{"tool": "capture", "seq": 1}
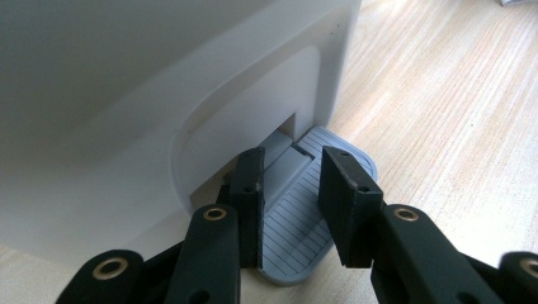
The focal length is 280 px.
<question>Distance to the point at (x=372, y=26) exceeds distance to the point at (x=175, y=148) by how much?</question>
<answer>Around 14.4 centimetres</answer>
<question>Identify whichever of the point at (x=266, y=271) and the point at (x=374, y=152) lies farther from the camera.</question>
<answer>The point at (x=374, y=152)</answer>
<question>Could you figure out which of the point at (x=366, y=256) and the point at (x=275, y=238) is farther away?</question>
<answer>The point at (x=275, y=238)</answer>
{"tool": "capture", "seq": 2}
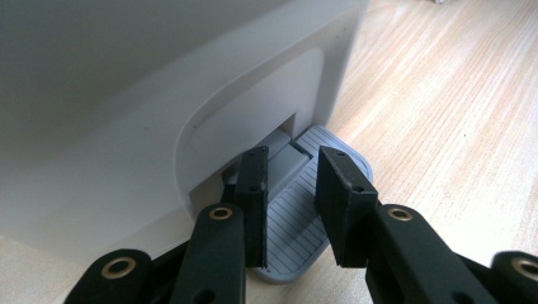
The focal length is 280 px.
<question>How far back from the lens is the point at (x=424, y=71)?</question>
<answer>Around 18.1 centimetres</answer>
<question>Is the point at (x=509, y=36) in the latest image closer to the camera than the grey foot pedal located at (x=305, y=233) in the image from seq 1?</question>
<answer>No</answer>
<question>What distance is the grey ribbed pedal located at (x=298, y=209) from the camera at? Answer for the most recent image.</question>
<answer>Around 9.6 centimetres</answer>
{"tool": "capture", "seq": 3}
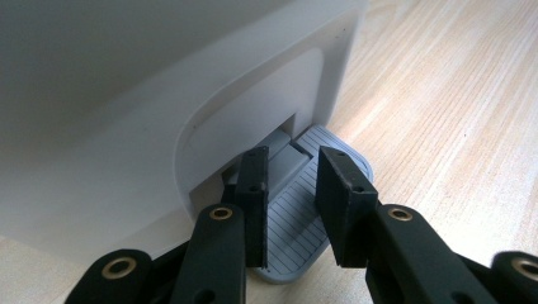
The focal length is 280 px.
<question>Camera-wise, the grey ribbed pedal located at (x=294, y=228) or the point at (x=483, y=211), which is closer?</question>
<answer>The grey ribbed pedal located at (x=294, y=228)</answer>
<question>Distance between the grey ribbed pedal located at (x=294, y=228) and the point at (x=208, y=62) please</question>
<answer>Around 6.1 centimetres</answer>
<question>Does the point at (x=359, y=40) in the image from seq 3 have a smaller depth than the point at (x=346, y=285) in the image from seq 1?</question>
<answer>No</answer>
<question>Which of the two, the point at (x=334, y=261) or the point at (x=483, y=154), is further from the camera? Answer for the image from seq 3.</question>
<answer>The point at (x=483, y=154)</answer>
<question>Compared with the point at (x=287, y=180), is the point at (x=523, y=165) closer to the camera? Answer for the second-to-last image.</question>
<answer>No</answer>
